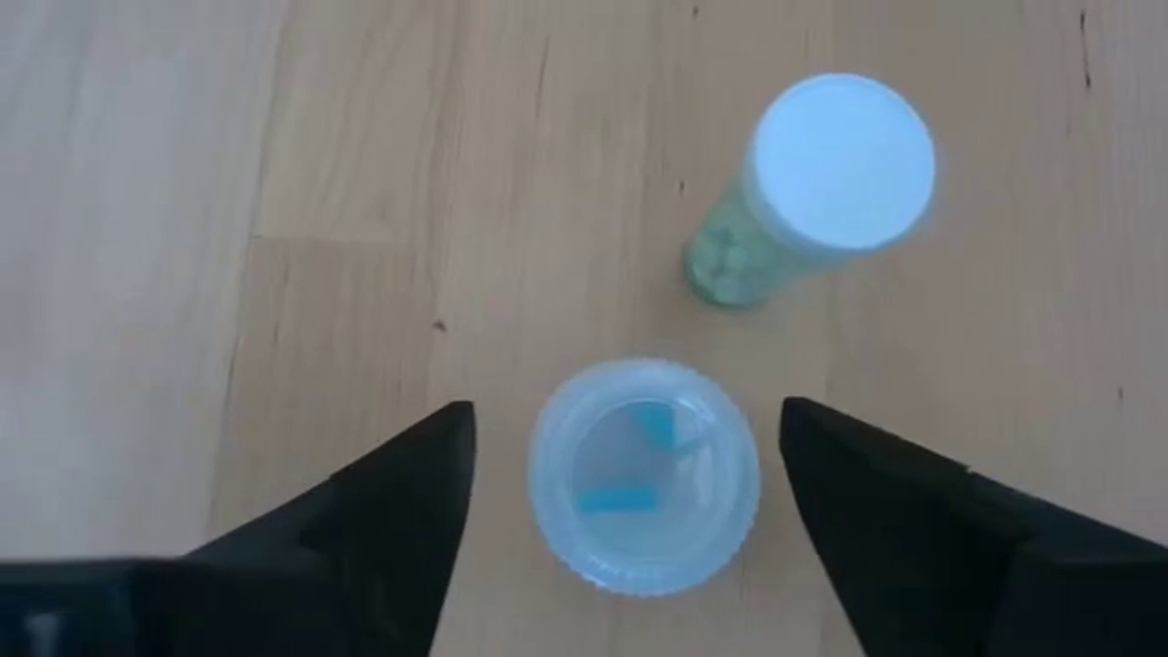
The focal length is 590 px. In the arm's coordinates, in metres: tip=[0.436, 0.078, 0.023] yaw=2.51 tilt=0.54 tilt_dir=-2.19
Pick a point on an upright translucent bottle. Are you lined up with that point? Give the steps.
Upright translucent bottle: at (643, 473)
Spot straight below the gripper: (643, 425)
Gap right in the image ≈ -0.002 m
Gap up in the image ≈ -0.007 m
Image right, in the arm's axes = (cos(yaw), sin(yaw)) = (cos(2.51), sin(2.51)) = (-0.807, 0.590)
Image up, in the arm's axes = (-sin(yaw), cos(yaw)) = (-0.590, -0.807)
Move = gap right × image right + gap up × image up = -0.002 × (-0.807, 0.590) + (-0.007) × (-0.590, -0.807) = (0.006, 0.004) m
New position = tip + move = (0.436, 0.078) + (0.006, 0.004) = (0.442, 0.082) m
Distance to move = √(0.006² + 0.004²) = 0.007 m
Lined up (within 0.02 m)? 0.007 < 0.02, so yes
